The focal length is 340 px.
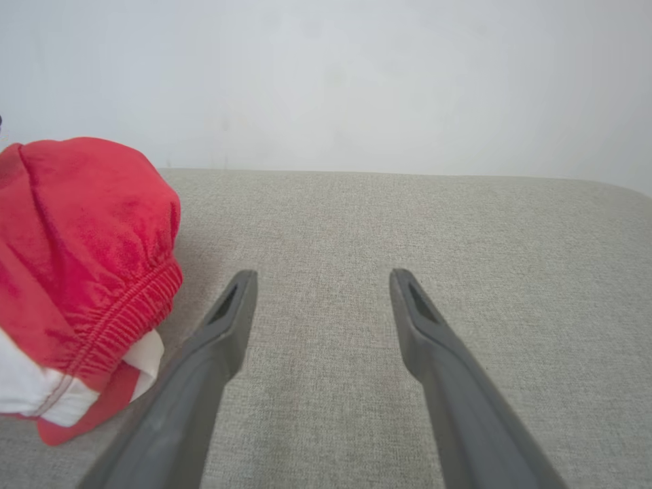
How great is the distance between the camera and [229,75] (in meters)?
0.485

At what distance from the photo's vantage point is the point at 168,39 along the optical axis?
1.526 feet

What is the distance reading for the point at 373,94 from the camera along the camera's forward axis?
48.0cm

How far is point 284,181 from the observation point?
36.1cm

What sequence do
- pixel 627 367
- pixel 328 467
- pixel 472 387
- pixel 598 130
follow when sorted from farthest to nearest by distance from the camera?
pixel 598 130 > pixel 627 367 > pixel 328 467 > pixel 472 387

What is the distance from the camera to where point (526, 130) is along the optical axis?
0.482m

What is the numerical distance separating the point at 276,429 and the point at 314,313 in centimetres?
6.6

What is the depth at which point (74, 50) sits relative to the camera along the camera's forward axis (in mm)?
485

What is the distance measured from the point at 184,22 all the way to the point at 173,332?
452 mm

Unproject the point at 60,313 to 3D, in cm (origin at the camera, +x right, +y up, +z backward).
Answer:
(-10.0, -2.6, -12.4)

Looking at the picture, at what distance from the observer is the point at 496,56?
433mm

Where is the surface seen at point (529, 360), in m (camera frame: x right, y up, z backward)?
(0.109, -0.062, -0.175)

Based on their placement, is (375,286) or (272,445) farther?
(375,286)

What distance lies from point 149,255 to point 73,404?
0.065m

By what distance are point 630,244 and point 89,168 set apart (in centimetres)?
38.3

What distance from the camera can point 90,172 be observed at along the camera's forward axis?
160 millimetres

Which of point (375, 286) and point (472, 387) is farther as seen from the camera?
point (375, 286)
